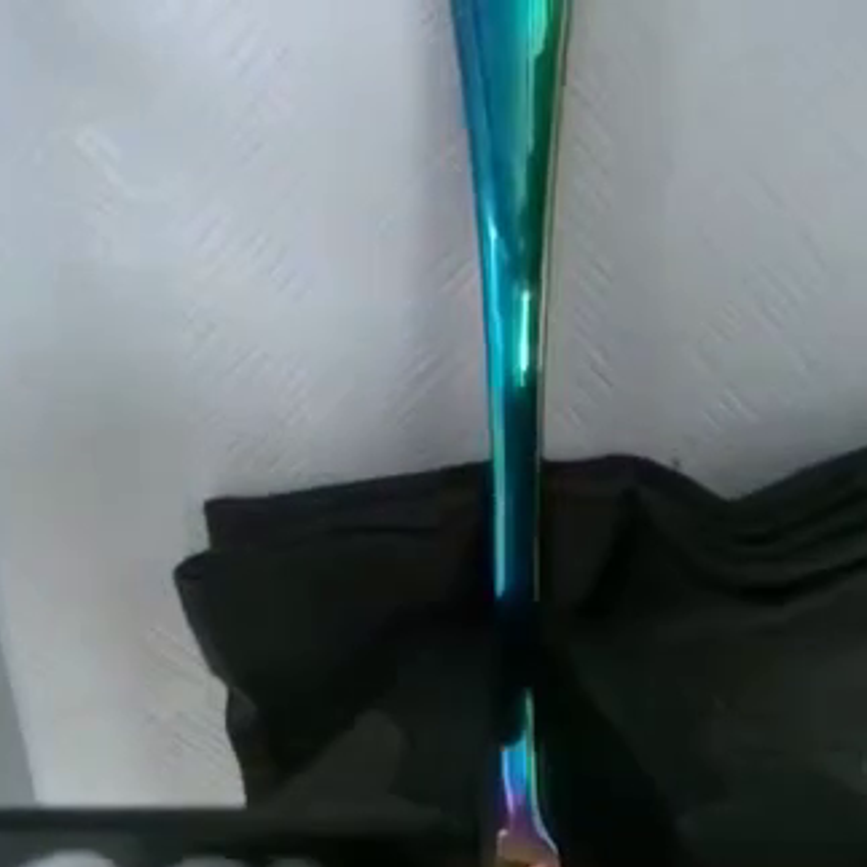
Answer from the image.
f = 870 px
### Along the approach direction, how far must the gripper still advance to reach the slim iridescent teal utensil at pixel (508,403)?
0.3 inches

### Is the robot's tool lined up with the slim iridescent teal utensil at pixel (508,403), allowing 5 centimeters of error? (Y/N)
Y

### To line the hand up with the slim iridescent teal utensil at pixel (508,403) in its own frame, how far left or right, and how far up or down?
0.1 inches to the left; 1.1 inches up

